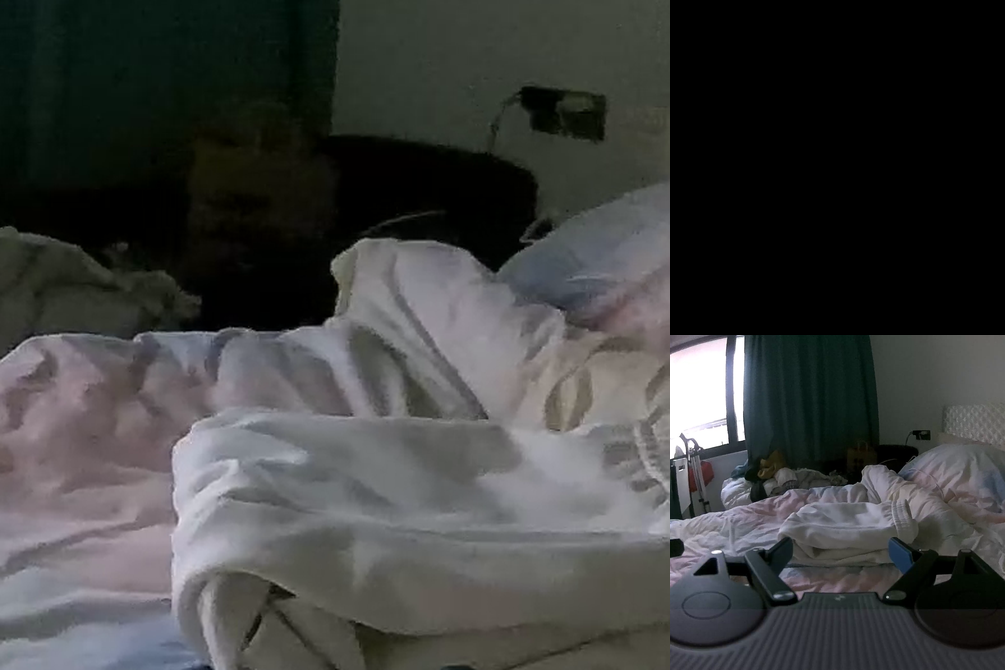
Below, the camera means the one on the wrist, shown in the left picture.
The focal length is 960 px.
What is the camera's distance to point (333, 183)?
1.997 metres

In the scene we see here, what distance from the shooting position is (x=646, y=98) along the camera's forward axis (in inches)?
70.28

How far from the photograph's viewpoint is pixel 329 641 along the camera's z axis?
19.82 inches

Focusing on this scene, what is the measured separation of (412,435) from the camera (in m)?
0.690

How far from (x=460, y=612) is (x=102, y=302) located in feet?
3.445

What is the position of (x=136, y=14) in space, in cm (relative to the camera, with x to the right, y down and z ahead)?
(-39.1, -68.1, 192.3)

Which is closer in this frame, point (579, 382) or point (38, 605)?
point (38, 605)

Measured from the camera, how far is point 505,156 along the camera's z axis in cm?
207.7

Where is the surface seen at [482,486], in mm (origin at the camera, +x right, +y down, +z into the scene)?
(104, 101, 655)

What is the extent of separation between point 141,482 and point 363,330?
0.401 metres

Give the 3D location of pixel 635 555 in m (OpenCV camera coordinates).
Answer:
(0.180, 0.122, 0.535)

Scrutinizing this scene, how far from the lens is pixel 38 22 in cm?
175.6

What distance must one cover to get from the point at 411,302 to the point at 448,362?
0.360 feet

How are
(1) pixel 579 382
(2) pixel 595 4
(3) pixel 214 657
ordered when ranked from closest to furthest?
(3) pixel 214 657 → (1) pixel 579 382 → (2) pixel 595 4

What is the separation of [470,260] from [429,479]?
53.2cm

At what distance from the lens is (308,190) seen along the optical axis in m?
1.970

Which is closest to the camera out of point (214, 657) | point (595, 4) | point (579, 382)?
point (214, 657)

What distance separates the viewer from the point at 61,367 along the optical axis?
825 mm

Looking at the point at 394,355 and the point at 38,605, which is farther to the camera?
the point at 394,355

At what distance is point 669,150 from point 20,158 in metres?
1.247

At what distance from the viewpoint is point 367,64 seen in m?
2.312

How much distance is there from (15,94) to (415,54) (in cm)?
93.1
